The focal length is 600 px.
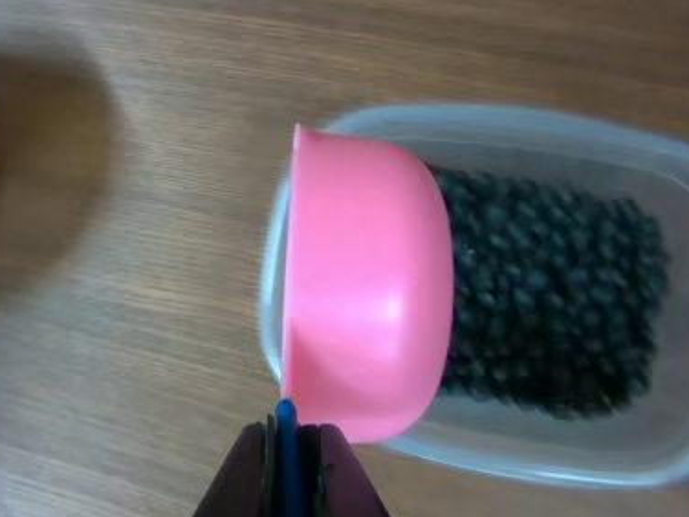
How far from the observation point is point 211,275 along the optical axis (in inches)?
11.16

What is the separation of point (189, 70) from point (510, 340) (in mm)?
196

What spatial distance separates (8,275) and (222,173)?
0.407 ft

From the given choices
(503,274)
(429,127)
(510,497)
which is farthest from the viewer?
(510,497)

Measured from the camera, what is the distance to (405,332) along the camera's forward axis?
0.412ft

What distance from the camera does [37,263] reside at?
0.952 ft

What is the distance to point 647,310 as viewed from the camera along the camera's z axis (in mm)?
236

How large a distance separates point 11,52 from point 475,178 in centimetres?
24.6

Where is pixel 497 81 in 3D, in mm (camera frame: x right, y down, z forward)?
(70, -82, 277)

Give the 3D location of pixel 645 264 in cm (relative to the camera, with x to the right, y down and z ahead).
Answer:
(11.4, 0.2, 23.6)

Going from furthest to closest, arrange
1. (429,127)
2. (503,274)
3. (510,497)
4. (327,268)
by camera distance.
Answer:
(510,497)
(503,274)
(429,127)
(327,268)

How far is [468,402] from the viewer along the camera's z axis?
0.242 metres

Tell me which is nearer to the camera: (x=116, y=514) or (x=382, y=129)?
(x=382, y=129)

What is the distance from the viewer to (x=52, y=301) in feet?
0.948

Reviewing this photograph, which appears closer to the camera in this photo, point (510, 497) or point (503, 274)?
point (503, 274)

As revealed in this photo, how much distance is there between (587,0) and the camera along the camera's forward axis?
0.275m

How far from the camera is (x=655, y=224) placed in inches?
9.23

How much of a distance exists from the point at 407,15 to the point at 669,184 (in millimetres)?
140

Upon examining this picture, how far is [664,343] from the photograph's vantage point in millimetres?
232

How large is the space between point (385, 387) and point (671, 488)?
20.4 cm

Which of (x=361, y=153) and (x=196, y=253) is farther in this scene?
(x=196, y=253)

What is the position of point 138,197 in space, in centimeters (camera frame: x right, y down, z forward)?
(-10.3, -3.1, 28.8)
